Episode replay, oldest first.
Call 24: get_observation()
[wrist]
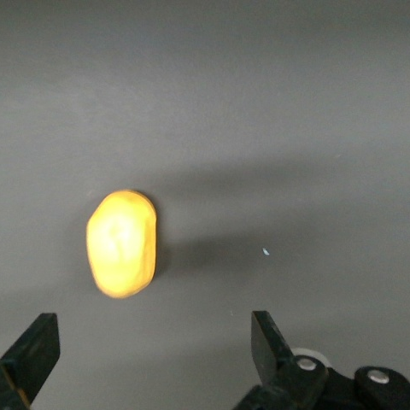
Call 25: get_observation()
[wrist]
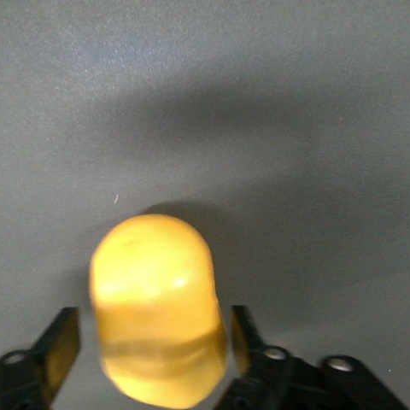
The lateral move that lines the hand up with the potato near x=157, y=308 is 0.3 cm to the right.
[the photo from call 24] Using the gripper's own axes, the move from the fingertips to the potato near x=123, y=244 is 3.3 cm to the left, 2.4 cm up and 10.7 cm forward.
